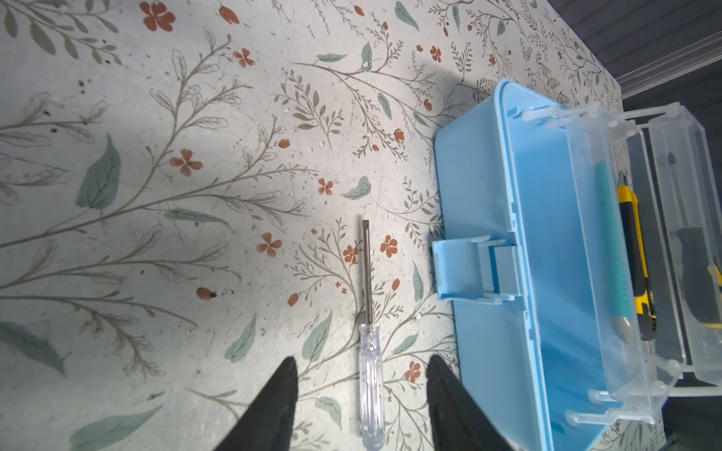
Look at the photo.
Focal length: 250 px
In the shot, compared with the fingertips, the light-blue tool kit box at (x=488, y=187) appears higher.
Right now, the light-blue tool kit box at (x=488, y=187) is 158mm from the gripper tips.
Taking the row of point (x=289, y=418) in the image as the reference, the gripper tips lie above it.
